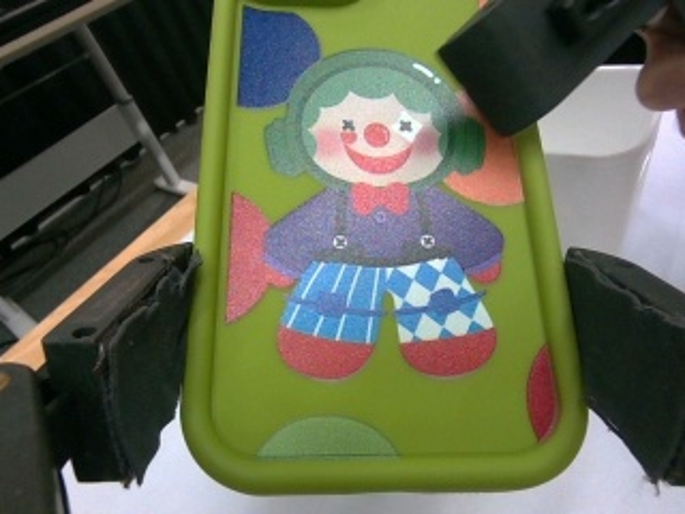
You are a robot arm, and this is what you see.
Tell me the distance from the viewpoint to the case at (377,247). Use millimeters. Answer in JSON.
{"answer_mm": 88}
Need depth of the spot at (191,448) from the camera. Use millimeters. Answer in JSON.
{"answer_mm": 76}
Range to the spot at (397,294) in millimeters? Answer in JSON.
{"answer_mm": 85}
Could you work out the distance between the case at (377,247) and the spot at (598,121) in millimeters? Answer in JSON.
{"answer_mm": 284}
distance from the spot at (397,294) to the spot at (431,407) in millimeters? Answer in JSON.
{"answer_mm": 21}
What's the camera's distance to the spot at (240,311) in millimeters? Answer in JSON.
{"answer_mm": 83}
